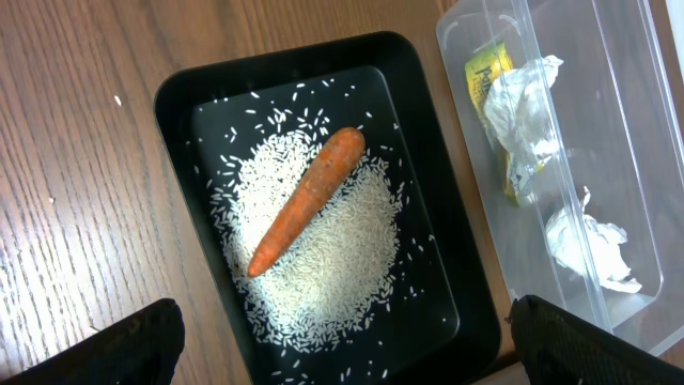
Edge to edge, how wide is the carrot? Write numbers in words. Two centimetres
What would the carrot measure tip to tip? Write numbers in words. Twelve centimetres
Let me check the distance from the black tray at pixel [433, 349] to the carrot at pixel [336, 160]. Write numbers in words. Nineteen centimetres
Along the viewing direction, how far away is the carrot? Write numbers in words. Twenty-five centimetres
